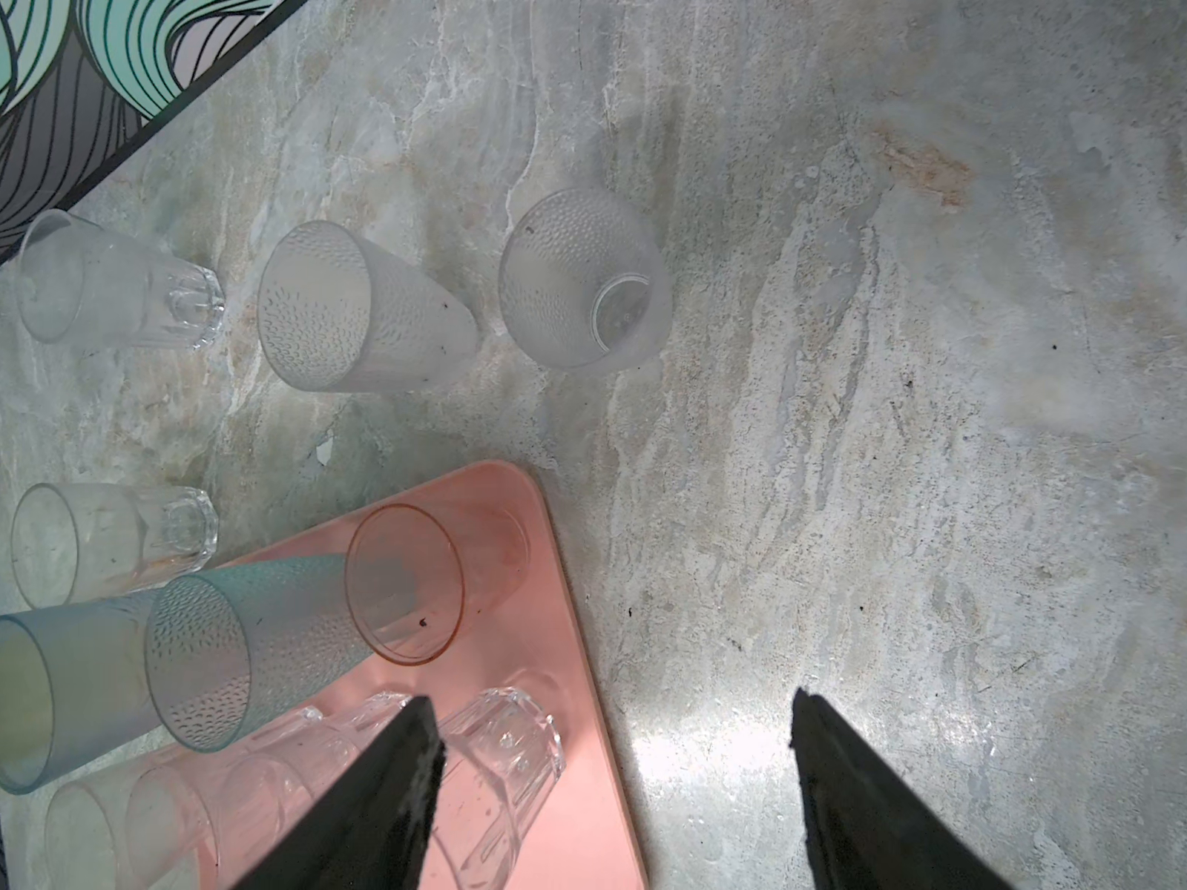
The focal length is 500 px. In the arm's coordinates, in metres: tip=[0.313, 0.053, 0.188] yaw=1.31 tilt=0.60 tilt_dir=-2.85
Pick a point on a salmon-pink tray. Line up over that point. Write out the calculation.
Salmon-pink tray: pixel (515, 644)
Spot straight below the gripper: (723, 554)
Offset right in the image ≈ -0.125 m
Offset up in the image ≈ -0.058 m
Image right, in the arm's axes = (cos(yaw), sin(yaw)) = (cos(1.31), sin(1.31)) = (0.258, 0.966)
Image up, in the arm's axes = (-sin(yaw), cos(yaw)) = (-0.966, 0.258)
Move = offset right · image right + offset up · image up = -0.125 · (0.258, 0.966) + (-0.058) · (-0.966, 0.258) = (0.024, -0.136) m
Target = tip + move = (0.313, 0.053) + (0.024, -0.136) = (0.337, -0.083) m
Distance to move = √(0.024² + (-0.136)²) = 0.138 m
Already lined up (within 0.02 m)? 0.138 ≥ 0.02, so no
